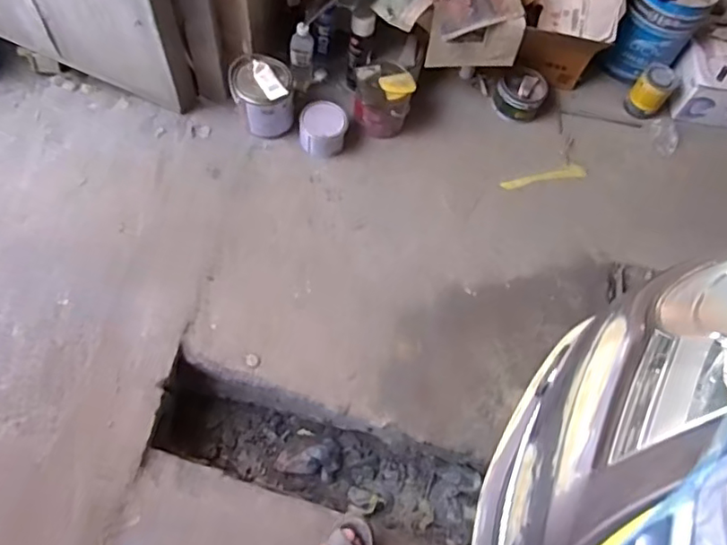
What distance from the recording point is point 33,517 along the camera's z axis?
1.268 metres

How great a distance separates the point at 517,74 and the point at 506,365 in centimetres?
98.5

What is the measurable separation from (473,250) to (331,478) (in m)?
0.733

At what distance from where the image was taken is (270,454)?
1.570 metres

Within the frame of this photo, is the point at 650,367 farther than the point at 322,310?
No

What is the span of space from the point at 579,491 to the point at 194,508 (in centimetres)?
90.8

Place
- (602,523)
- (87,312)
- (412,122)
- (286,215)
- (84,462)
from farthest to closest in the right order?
1. (412,122)
2. (286,215)
3. (87,312)
4. (84,462)
5. (602,523)

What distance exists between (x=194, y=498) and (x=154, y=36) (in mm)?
1145

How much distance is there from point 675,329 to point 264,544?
98.2 cm

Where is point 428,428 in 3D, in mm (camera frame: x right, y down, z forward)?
(164, 389, 1425)

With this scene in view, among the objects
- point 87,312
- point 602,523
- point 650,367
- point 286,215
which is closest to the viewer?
point 602,523

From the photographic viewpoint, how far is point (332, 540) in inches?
47.77

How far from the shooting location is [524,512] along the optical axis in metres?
0.819

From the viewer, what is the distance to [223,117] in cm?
178.6

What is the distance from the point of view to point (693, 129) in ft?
6.700

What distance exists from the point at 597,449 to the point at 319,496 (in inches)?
37.04

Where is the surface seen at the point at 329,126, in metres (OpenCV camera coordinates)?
(-0.099, -0.430, 1.708)

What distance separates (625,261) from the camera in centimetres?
174.3

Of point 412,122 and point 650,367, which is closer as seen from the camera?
point 650,367

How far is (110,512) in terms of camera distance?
4.192ft

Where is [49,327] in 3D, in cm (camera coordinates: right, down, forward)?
(-77.2, 13.6, 147.0)

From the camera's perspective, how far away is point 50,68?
80.31 inches

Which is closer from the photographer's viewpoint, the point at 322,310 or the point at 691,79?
the point at 322,310
